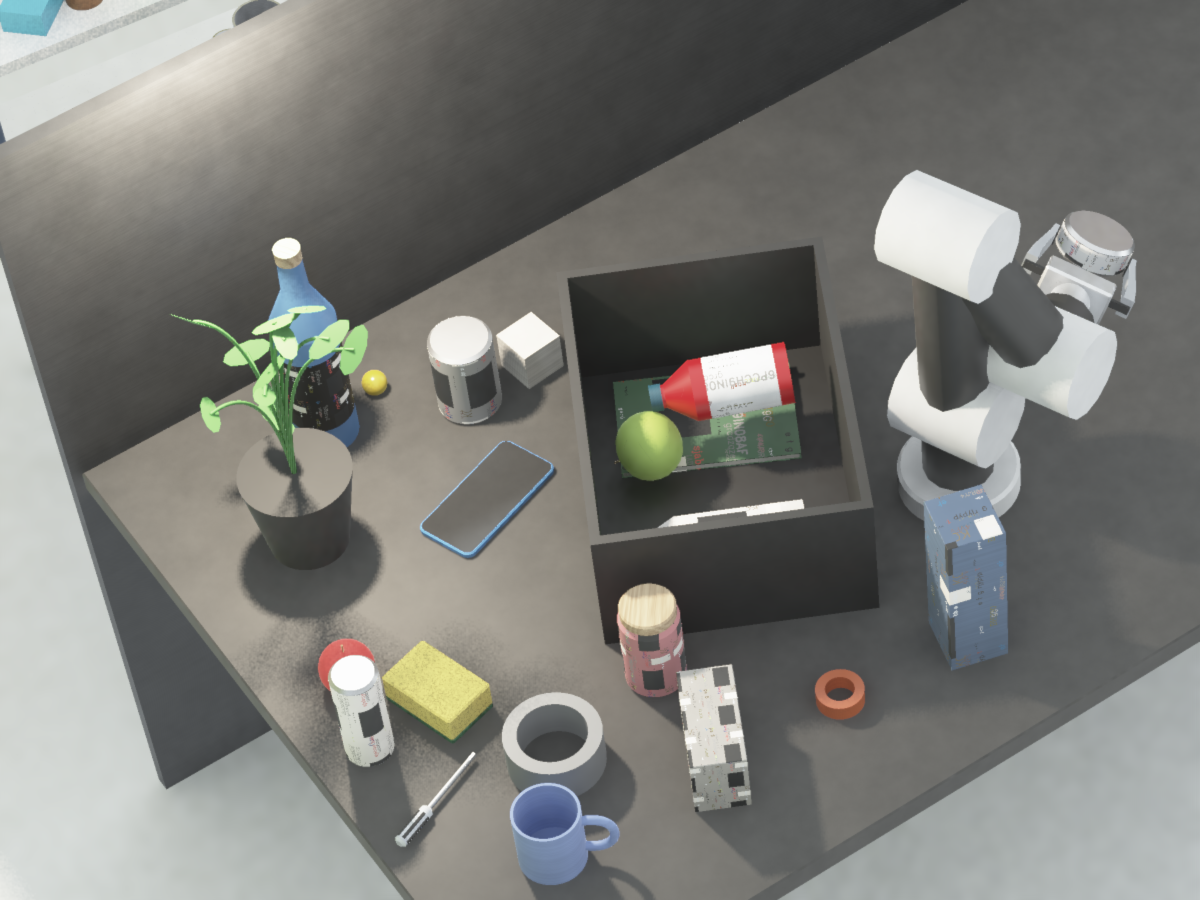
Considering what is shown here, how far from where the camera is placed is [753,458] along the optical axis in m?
4.28

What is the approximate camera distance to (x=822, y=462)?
4277mm

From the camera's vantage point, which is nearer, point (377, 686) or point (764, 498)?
point (377, 686)

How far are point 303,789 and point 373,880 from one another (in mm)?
173

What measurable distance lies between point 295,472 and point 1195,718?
1263 mm

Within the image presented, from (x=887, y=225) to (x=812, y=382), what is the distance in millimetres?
472

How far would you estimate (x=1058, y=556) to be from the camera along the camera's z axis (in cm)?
416.2

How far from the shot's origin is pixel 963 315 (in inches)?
156.43

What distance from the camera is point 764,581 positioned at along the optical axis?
13.404ft

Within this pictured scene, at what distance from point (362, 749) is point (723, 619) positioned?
0.42 meters

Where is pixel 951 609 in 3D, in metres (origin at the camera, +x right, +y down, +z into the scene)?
(0.367, 0.167, 3.995)

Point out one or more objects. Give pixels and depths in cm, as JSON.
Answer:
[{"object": "can", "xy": [1095, 243], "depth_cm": 426.9}, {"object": "ball", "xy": [374, 382], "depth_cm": 438.7}]

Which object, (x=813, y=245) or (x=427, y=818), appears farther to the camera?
(x=813, y=245)

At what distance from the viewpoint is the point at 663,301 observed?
431.1 cm

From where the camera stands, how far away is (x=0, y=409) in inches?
208.59

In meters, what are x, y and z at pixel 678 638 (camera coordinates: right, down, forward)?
(0.083, 0.199, 4.033)

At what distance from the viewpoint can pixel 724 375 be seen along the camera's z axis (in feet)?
13.80
